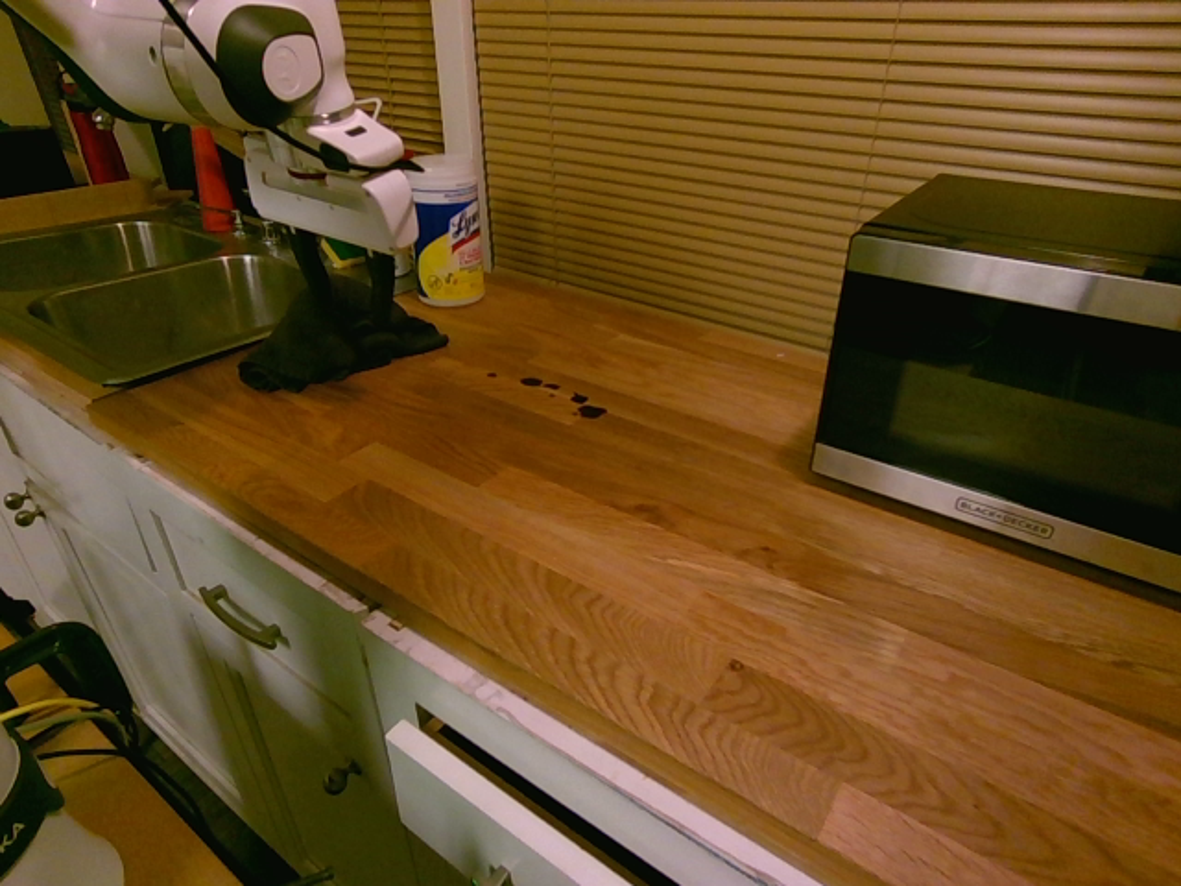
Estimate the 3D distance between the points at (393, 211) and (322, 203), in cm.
9.1
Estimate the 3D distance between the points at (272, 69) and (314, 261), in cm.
25.6
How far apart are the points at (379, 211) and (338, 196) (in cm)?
5.9
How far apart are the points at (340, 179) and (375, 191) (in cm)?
3.8
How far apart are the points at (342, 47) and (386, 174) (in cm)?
10.9
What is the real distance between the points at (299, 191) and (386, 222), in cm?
11.8
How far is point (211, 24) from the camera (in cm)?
52.2
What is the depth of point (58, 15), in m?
0.516
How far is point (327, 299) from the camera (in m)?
0.817
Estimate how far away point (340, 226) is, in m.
0.714
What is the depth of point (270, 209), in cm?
75.6
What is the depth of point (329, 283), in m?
0.811
